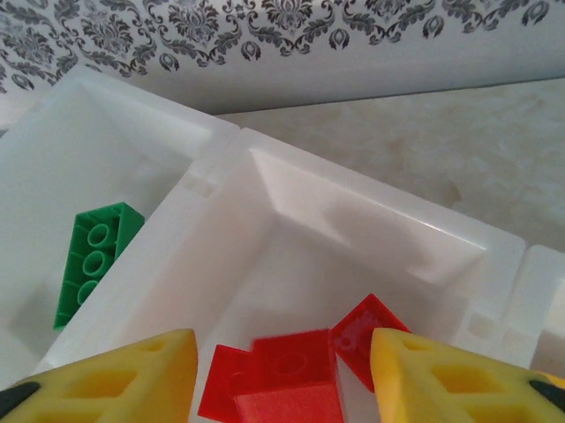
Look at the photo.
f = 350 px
fingers to the red lego at (351, 334) forward along the gripper's axis: 2 inches
the green lego at (102, 233) horizontal offset from tool tip: left 4 inches
tool tip to the green lego at (102, 233) along axis: 4 inches
